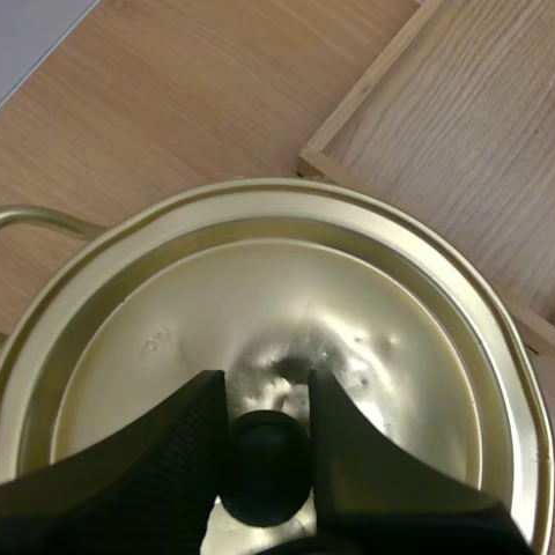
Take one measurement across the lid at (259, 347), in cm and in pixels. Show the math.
True span ≈ 15.6 cm
Edges: (21, 320), (534, 378)
Span in pixels = √((534 - 21)² + (378 - 320)²) = 516 px
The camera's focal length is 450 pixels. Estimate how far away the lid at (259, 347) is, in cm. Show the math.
Depth = focal length × true span / span in pixels = 450 × 15.6 / 516 = 13.6 cm
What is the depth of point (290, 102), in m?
0.243
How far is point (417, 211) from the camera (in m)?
0.230
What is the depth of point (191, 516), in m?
0.095
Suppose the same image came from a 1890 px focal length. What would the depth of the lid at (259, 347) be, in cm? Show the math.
Depth = focal length × true span / span in pixels = 1890 × 15.6 / 516 = 57.1 cm
